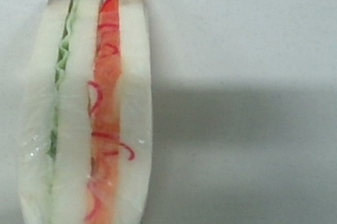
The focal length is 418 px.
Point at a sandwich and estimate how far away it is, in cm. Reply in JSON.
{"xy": [86, 144], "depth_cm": 14.0}
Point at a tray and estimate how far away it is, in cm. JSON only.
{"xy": [324, 15], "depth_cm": 20.1}
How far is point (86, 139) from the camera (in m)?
0.140
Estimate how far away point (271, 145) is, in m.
0.217
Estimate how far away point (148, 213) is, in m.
0.228
